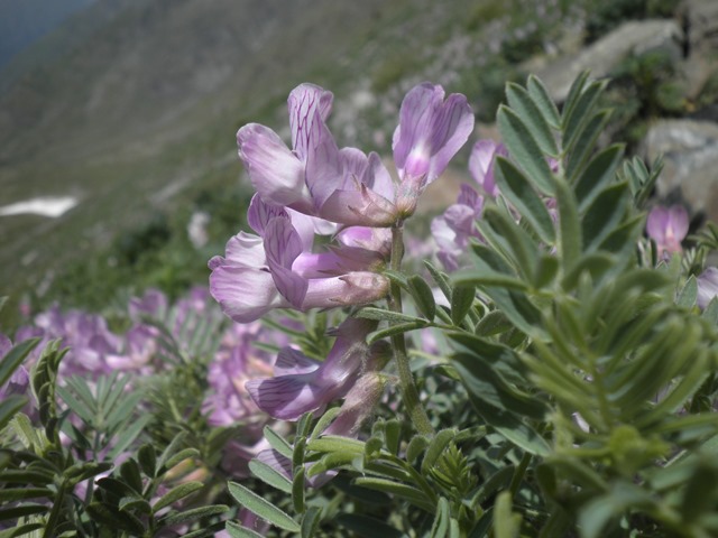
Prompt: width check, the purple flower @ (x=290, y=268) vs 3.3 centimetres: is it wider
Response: No.

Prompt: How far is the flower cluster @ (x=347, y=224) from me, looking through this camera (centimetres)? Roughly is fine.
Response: 12 centimetres.

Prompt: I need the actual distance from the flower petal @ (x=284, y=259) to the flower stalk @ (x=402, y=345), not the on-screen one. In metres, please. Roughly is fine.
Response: 0.02 metres.

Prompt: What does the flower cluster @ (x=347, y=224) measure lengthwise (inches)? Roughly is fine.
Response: 2 inches.

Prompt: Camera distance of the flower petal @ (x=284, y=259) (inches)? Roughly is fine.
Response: 4 inches.

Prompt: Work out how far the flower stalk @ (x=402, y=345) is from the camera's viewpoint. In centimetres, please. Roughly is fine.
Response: 12 centimetres.

